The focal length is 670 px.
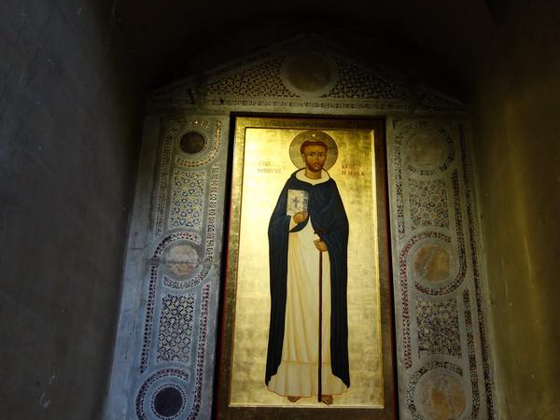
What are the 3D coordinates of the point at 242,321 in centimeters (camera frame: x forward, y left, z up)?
(425, 24, -71)

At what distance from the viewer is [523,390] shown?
12.1 ft

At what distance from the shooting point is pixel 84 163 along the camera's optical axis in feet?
11.7

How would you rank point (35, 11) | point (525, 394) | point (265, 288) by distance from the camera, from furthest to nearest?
point (265, 288) > point (525, 394) > point (35, 11)

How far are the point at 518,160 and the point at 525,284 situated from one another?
0.72 m

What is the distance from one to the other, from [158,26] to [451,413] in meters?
3.12

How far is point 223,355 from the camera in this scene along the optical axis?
13.7ft

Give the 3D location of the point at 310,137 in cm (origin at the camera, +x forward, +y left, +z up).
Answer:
(479, -22, 52)

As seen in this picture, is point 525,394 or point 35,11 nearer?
point 35,11

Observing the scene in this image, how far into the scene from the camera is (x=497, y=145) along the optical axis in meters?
4.18

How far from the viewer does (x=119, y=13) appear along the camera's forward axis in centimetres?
405

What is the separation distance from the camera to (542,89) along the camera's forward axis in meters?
3.47

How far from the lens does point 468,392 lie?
4072mm

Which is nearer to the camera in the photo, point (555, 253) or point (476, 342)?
point (555, 253)

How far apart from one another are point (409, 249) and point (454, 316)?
20.7 inches

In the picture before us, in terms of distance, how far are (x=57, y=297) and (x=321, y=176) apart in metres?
2.06

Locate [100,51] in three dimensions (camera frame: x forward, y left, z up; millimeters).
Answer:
(3784, 1008, 889)

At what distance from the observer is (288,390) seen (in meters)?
4.10

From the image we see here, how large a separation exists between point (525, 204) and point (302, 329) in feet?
5.13

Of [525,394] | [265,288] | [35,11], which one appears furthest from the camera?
[265,288]

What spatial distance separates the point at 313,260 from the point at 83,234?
1523 mm

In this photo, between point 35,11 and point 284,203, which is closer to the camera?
point 35,11

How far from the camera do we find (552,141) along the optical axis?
3343 mm
